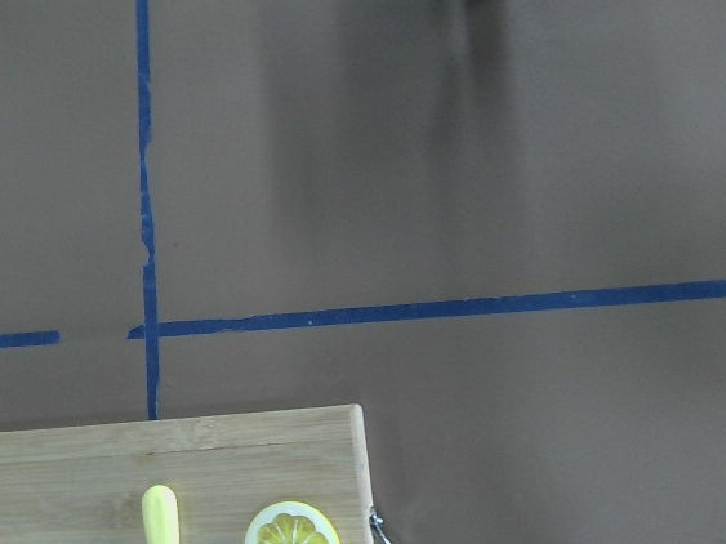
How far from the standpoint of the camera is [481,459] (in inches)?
14.11

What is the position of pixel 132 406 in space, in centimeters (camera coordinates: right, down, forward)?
(-15.8, 9.2, 40.5)

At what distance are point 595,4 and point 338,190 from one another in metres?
0.194

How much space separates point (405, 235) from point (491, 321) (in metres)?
0.075

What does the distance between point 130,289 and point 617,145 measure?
12.98 inches

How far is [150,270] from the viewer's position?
1.349ft

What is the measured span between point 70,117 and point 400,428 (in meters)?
0.324

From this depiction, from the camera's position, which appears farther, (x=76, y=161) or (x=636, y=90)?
(x=76, y=161)

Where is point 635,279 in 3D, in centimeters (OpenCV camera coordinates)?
(15.8, 0.4, 35.0)

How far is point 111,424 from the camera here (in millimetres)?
391

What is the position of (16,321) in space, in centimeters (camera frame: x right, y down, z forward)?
(-25.3, 3.6, 42.9)

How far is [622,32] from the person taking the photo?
1.187 feet

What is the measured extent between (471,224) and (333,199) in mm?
90

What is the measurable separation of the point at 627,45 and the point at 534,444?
24.5cm

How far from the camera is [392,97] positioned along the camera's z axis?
0.386m

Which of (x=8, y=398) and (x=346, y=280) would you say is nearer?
(x=346, y=280)

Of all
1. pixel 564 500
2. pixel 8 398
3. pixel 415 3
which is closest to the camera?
pixel 564 500

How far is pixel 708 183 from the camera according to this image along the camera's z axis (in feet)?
1.135

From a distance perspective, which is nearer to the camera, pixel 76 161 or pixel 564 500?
pixel 564 500

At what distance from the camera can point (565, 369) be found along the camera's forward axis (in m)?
0.353

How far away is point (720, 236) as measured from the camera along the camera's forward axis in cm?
34.3

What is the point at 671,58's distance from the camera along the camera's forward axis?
0.355 metres

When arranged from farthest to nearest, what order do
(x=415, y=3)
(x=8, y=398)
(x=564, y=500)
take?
(x=8, y=398), (x=415, y=3), (x=564, y=500)
